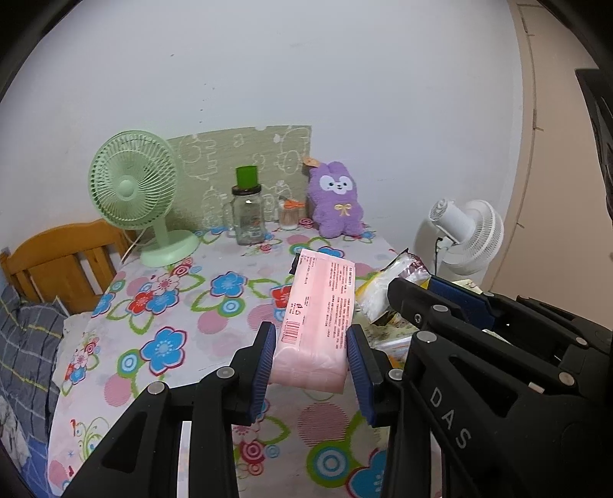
Prompt: Is the spot at (386, 133) or is the spot at (308, 294) the farther one from the camera? Reply in plain English.
Response: The farther one is the spot at (386, 133).

Prompt: Which of the spot at (139, 380) and the spot at (463, 130) is the camera farther from? Reply in plain English.
Response: The spot at (463, 130), it's more distant.

Prompt: Say which is nearer to the lens: the spot at (318, 315) or the spot at (368, 72). Reply in plain English.
Response: the spot at (318, 315)

Prompt: Give me the direct distance from the spot at (318, 315) to the spot at (386, 133). Answer in cm. Reply in plain English.
Response: My estimate is 70.7 centimetres.

Prompt: I'd like the distance from the camera to the spot at (236, 269). Answer in cm. Reply in plain English.
Response: About 47.7 centimetres.

